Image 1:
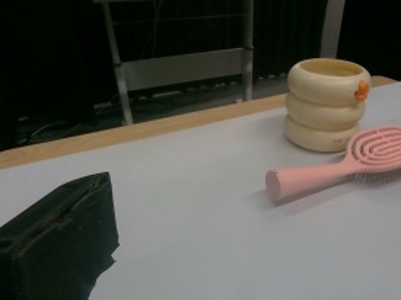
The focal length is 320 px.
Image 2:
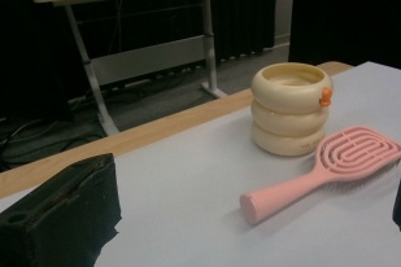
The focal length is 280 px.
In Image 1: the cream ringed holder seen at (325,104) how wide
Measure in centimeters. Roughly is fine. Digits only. 10
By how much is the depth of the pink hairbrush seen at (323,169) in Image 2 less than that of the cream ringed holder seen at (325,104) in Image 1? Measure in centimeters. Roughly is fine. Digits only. 6
